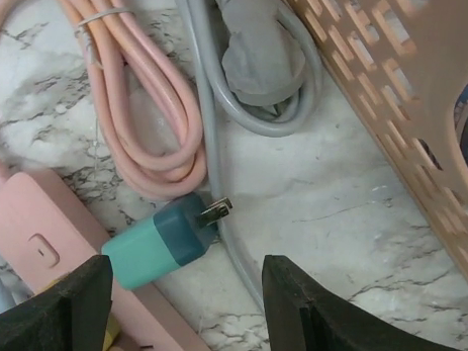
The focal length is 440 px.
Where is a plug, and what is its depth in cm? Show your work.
Position in the image: (168, 240)
Edges: (156, 213), (186, 263)
Apparent size = √((186 − 156)² + (263 − 213)²) = 58 px
Real size ≈ 2.6 cm
Depth = focal length × real size / apparent size = 440 × 2.6 / 58 = 19.7 cm
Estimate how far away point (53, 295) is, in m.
0.10
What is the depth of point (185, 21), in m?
0.19
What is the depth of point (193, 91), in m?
0.21
